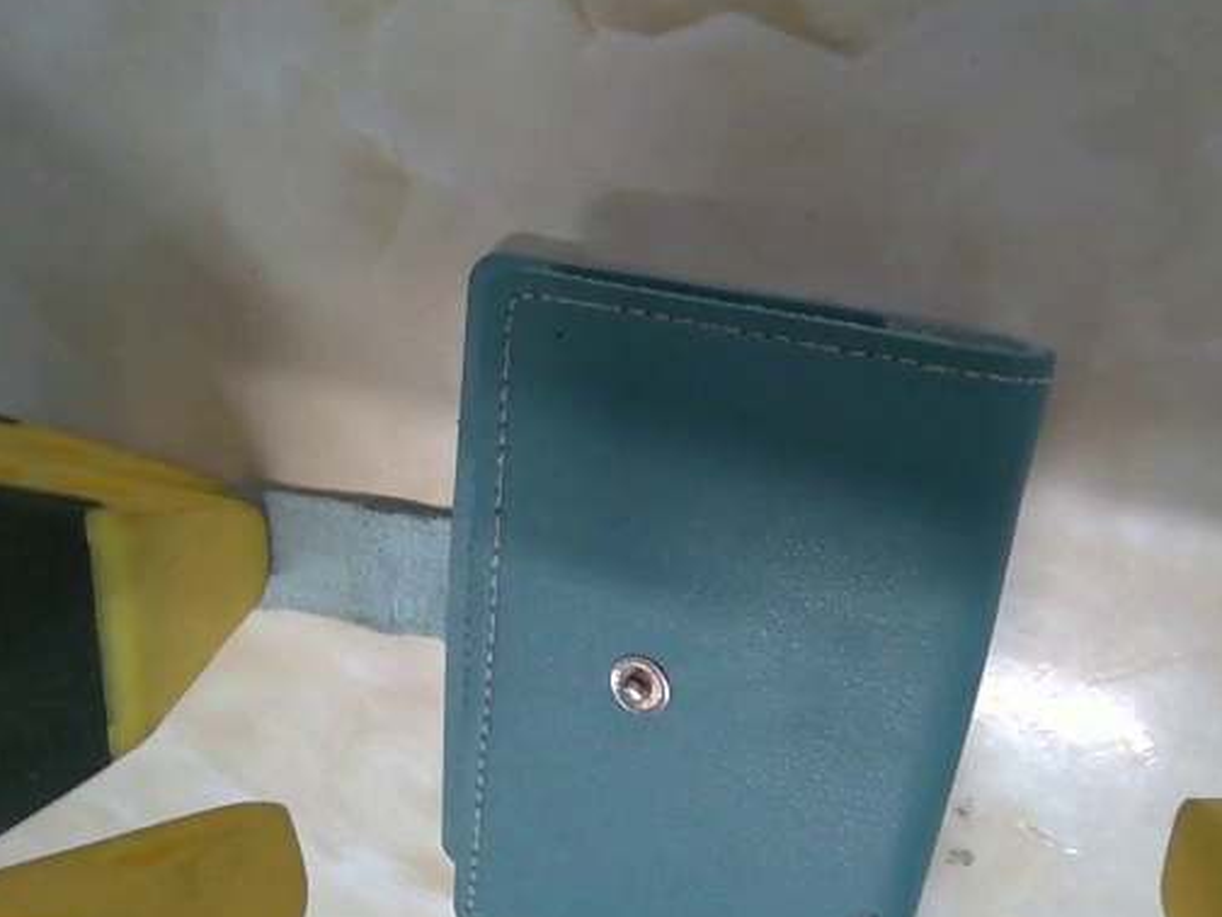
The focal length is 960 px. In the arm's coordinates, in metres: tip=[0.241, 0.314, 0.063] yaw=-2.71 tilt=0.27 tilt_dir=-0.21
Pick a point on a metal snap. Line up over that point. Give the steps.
Metal snap: at (638, 682)
Where the gripper would land: (788, 684)
Gap right in the picture ≈ -0.020 m
Gap up in the picture ≈ -0.003 m
Picture right, in the arm's axes = (cos(yaw), sin(yaw)) = (cos(-2.71), sin(-2.71)) = (-0.908, -0.418)
Picture up, in the arm's axes = (-sin(yaw), cos(yaw)) = (0.418, -0.908)
Move = gap right × picture right + gap up × picture up = -0.020 × (-0.908, -0.418) + (-0.003) × (0.418, -0.908) = (0.017, 0.011) m
New position = tip + move = (0.241, 0.314) + (0.017, 0.011) = (0.258, 0.325) m
Distance to move = √(0.017² + 0.011²) = 0.02025 m
Lined up to begin with (within 0.02 m)? 0.02025 ≥ 0.02, so no
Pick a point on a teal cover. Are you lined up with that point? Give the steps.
Teal cover: at (757, 496)
Where the gripper would land: (788, 684)
Gap right in the picture ≈ -0.004 m
Gap up in the picture ≈ 0.025 m
Picture right, in the arm's axes = (cos(yaw), sin(yaw)) = (cos(-2.71), sin(-2.71)) = (-0.908, -0.418)
Picture up, in the arm's axes = (-sin(yaw), cos(yaw)) = (0.418, -0.908)
Move = gap right × picture right + gap up × picture up = -0.004 × (-0.908, -0.418) + 0.025 × (0.418, -0.908) = (0.014, -0.021) m
New position = tip + move = (0.241, 0.314) + (0.014, -0.021) = (0.255, 0.293) m
Distance to move = √(0.014² + (-0.021)²) = 0.025 m
Lined up (within 0.02 m)? 0.025 ≥ 0.02, so no
